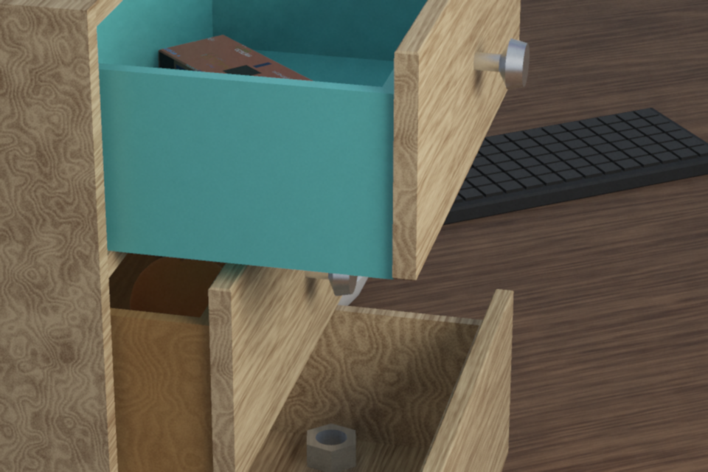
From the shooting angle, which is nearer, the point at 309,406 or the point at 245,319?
the point at 245,319

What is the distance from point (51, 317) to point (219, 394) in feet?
0.314

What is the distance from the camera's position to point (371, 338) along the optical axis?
1.514 metres

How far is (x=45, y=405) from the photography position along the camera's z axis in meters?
1.209

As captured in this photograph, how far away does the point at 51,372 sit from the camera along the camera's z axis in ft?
3.934

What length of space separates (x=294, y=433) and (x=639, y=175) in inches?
20.93

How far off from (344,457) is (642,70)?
83.6 centimetres

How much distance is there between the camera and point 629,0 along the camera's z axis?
2.424 m

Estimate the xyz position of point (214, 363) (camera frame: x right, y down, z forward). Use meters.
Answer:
(-0.072, 0.066, 1.196)

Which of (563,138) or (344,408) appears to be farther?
(563,138)

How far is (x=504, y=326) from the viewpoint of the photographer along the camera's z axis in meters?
1.460

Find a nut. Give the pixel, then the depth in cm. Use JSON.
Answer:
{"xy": [331, 448], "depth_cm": 150.5}

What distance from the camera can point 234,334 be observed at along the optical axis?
1192 millimetres

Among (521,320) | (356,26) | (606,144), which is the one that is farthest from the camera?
(606,144)

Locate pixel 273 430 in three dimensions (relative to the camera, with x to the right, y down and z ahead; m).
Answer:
(-0.055, 0.131, 1.560)

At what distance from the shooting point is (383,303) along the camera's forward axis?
1.772 meters

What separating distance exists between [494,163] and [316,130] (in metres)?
0.862

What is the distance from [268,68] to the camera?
130.5 cm
